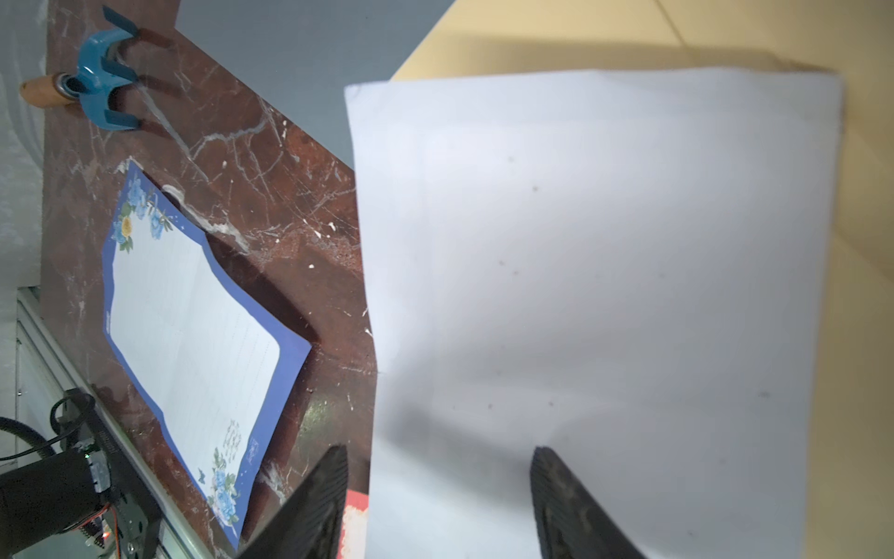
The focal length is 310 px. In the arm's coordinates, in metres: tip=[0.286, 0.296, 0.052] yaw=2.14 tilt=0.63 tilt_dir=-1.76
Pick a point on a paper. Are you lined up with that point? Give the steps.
Paper: pixel (212, 359)
Going straight down, the gripper lands at: (484, 408)
Error right in the picture ~ -0.192 m
Error up in the picture ~ -0.007 m, ignoring height (the point only appears above the landing spot because of the viewpoint)
Picture right, in the arm's axes = (cos(yaw), sin(yaw)) = (cos(2.14), sin(2.14)) = (-0.539, 0.842)
Picture up, in the arm's axes = (-sin(yaw), cos(yaw)) = (-0.842, -0.539)
Move = error right * picture right + error up * picture up = -0.192 * (-0.539, 0.842) + (-0.007) * (-0.842, -0.539) = (0.109, -0.158) m
Goal = tip + move = (0.286, 0.296) + (0.109, -0.158) = (0.395, 0.138) m
Length of the move = sqrt(0.109**2 + (-0.158)**2) = 0.192 m
Lined up (within 0.02 m)? 0.192 >= 0.02, so no
